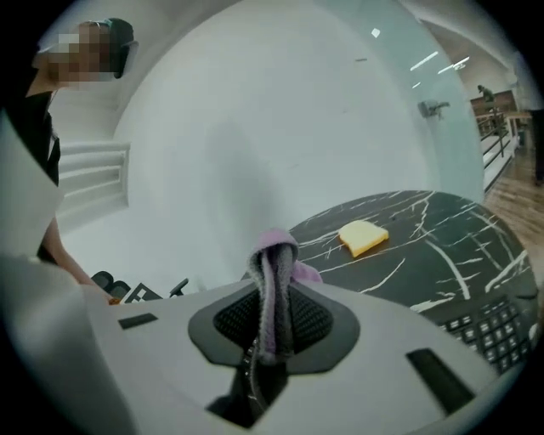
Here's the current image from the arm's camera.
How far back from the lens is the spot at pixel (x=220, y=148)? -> 64.0 centimetres.
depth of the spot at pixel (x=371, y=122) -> 46.9 centimetres.
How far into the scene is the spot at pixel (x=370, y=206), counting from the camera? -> 45.6 centimetres.
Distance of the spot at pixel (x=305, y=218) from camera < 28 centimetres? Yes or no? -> No.
